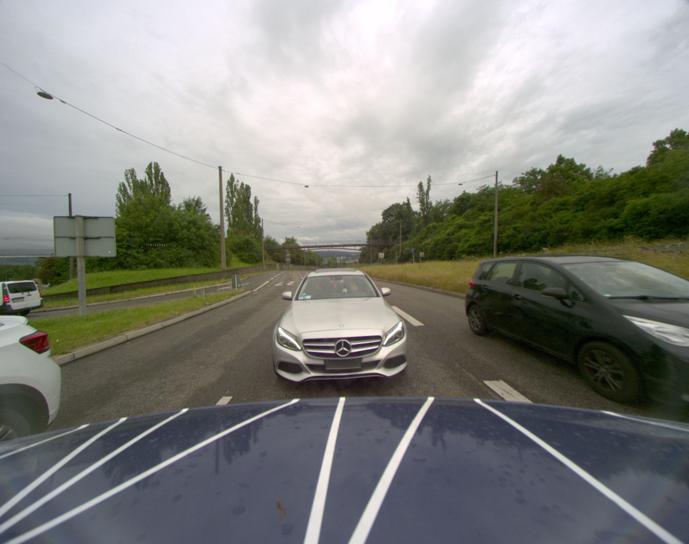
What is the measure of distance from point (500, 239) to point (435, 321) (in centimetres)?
3166

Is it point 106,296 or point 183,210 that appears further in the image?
point 183,210

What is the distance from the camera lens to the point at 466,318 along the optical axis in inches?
222

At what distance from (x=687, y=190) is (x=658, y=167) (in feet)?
24.2

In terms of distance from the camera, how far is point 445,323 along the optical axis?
6997 millimetres

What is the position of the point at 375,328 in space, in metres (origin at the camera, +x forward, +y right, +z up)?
(3.41, 0.40, -0.73)

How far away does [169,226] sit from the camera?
28.6 metres

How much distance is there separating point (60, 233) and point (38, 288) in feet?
24.7

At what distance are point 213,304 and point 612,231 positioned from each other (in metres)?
30.7

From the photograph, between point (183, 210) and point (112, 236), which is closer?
point (112, 236)

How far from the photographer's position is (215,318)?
881 centimetres

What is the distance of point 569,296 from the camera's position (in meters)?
4.43

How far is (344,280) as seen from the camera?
16.6 ft

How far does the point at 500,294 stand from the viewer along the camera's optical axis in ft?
15.0

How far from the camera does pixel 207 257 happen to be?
3058 centimetres

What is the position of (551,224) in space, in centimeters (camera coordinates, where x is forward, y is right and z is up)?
(2720, 2153, 495)

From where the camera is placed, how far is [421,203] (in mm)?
72608

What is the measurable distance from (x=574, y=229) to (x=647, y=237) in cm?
575

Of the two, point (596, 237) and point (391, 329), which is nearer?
point (391, 329)

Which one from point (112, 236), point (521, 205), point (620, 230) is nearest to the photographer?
point (112, 236)

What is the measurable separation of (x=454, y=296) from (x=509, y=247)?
88.5 ft

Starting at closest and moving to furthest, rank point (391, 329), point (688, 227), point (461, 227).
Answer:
point (391, 329), point (688, 227), point (461, 227)

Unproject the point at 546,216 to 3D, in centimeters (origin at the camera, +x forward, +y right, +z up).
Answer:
(2895, 2227, 614)
